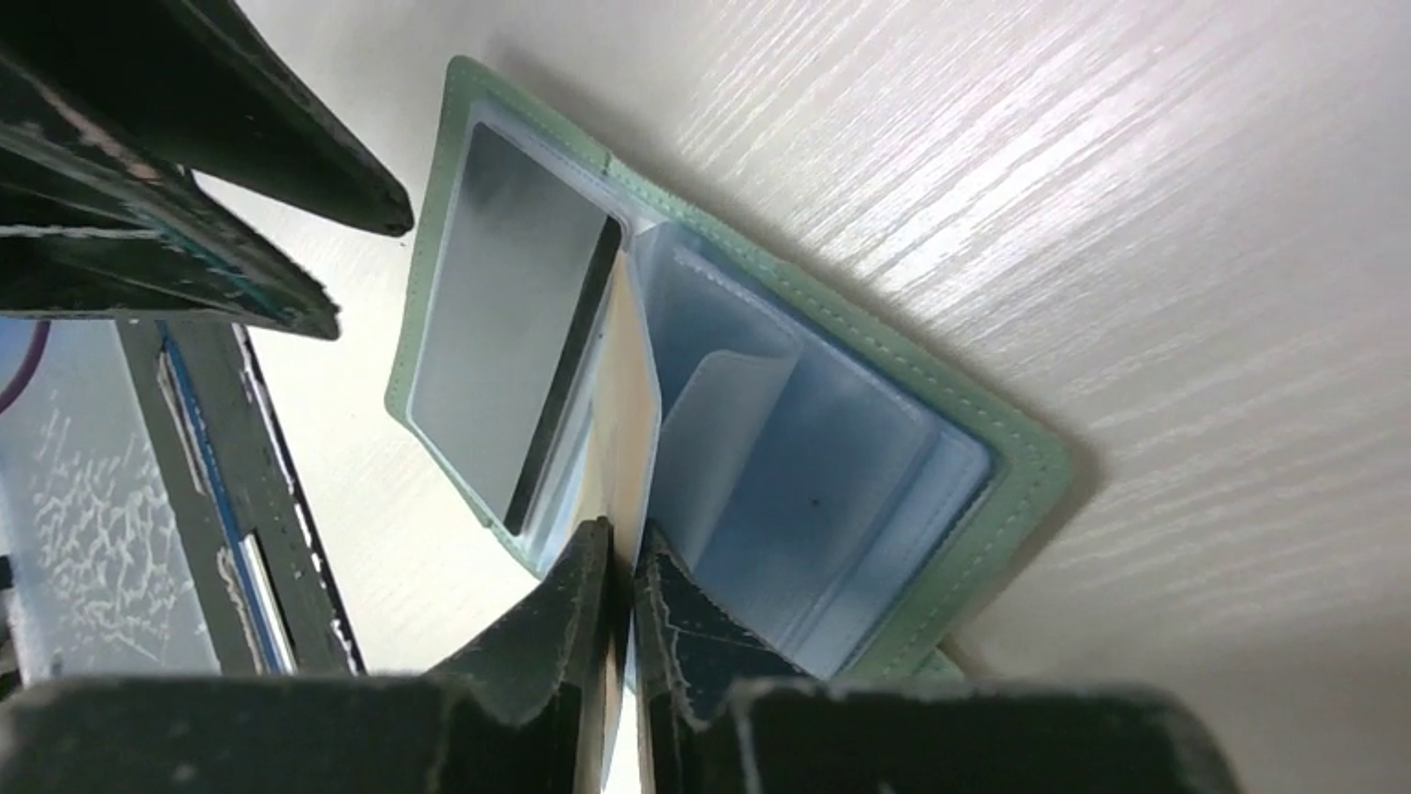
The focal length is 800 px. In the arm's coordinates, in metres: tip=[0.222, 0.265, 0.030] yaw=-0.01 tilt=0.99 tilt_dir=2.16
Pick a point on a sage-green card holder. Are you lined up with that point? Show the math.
Sage-green card holder: pixel (857, 482)
Spot straight below the gripper: (698, 511)
Gap right in the picture ≈ 0.038 m
Gap up in the picture ≈ 0.010 m
Picture right, in the arm's axes = (cos(yaw), sin(yaw)) = (cos(-0.01), sin(-0.01)) = (1.000, -0.010)
Picture up, in the arm's axes = (-sin(yaw), cos(yaw)) = (0.010, 1.000)
Move = gap right × picture right + gap up × picture up = 0.038 × (1.000, -0.010) + 0.010 × (0.010, 1.000) = (0.038, 0.010) m
New position = tip + move = (0.222, 0.265) + (0.038, 0.010) = (0.260, 0.275) m
Distance to move = √(0.038² + 0.010²) = 0.039 m
Lined up (within 0.02 m)? 0.039 ≥ 0.02, so no
